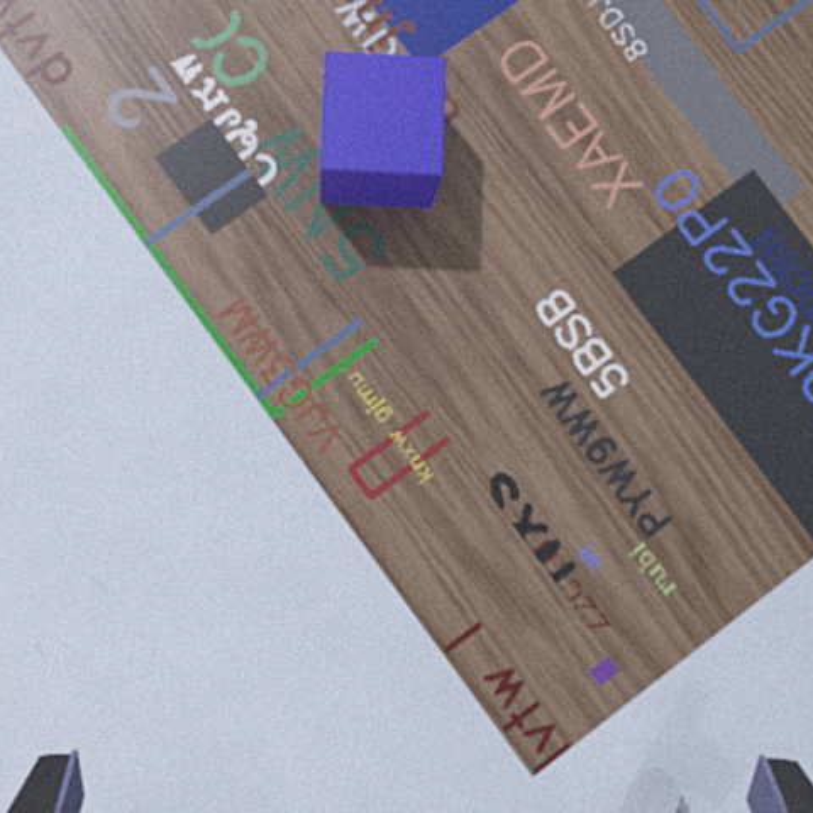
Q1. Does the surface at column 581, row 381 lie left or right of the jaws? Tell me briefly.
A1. Right!

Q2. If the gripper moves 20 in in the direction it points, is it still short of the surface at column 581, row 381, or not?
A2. No.

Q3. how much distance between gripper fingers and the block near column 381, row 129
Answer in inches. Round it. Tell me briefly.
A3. About 11 in from the block near column 381, row 129.

